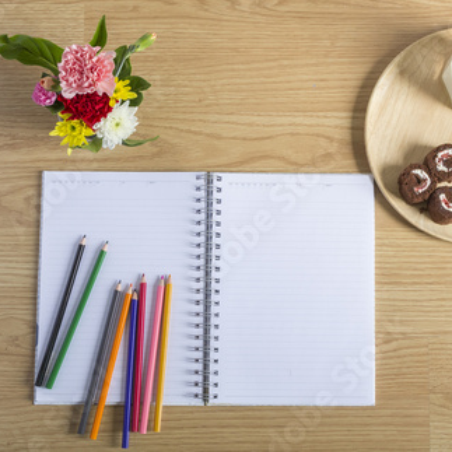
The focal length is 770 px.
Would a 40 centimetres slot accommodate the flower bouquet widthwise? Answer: yes
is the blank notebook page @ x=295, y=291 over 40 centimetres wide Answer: no
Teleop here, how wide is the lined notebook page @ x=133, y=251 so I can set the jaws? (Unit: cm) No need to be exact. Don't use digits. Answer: seventeen centimetres
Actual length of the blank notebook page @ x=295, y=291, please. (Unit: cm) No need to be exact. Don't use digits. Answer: twenty-five centimetres
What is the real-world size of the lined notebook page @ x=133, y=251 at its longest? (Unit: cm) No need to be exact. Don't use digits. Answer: twenty-six centimetres
